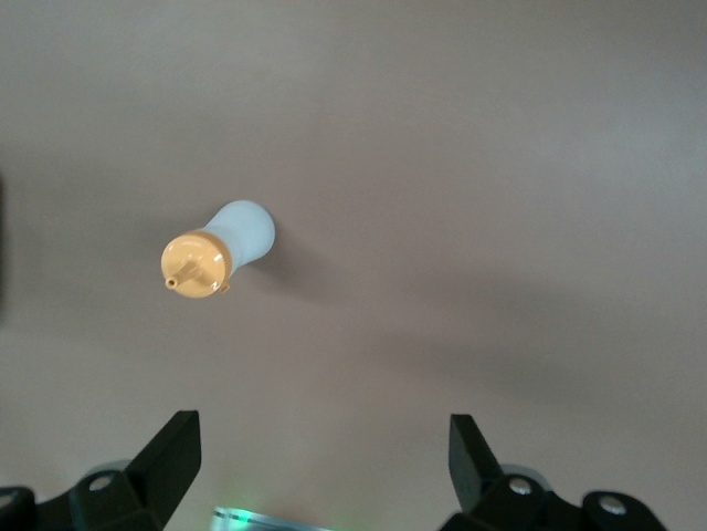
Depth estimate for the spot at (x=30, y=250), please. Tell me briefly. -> From where the picture was taken, the spot at (x=30, y=250) is about 0.512 meters away.
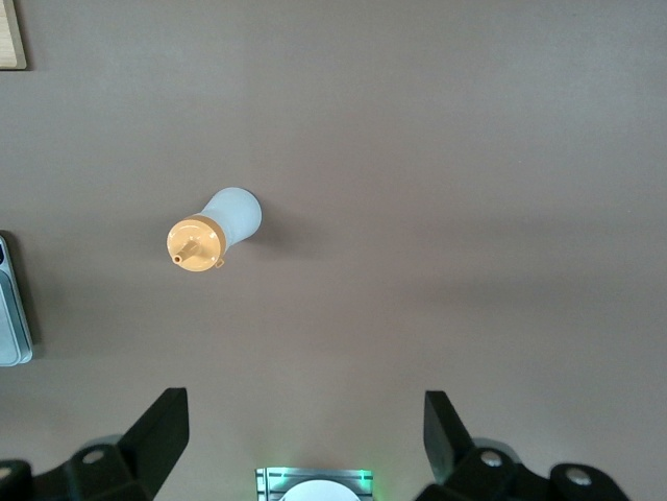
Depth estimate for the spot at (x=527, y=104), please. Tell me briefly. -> From where the picture was taken, the spot at (x=527, y=104) is about 0.494 meters away.
